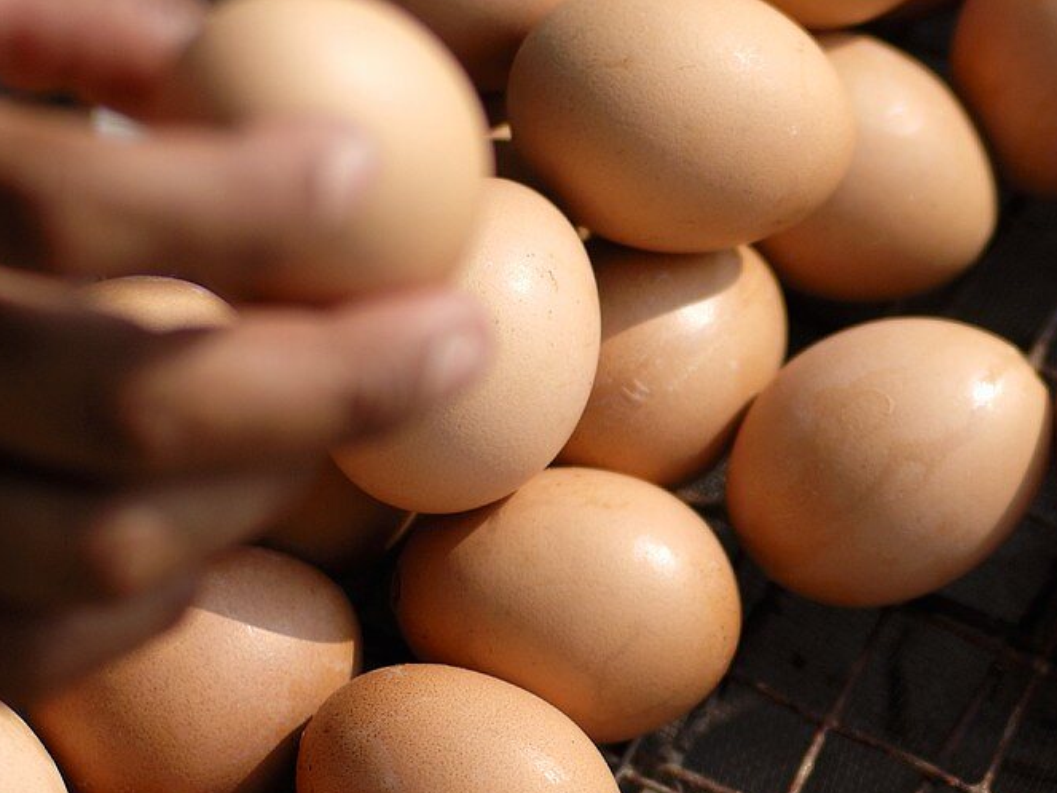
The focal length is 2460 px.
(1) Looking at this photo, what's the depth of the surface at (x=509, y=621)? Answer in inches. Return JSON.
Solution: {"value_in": 15.4}
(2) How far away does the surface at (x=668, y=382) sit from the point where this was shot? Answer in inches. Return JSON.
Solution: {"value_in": 16.5}
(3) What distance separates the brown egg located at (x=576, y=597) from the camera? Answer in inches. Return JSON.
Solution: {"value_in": 15.3}
